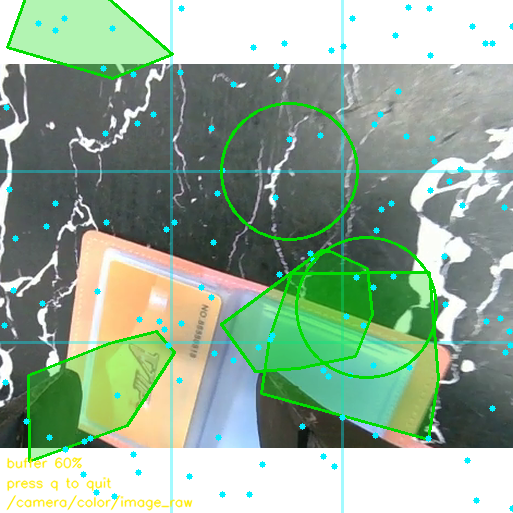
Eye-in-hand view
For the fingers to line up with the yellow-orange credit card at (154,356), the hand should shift 0.8 cm left.
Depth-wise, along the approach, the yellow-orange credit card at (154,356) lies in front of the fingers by 4.6 cm.
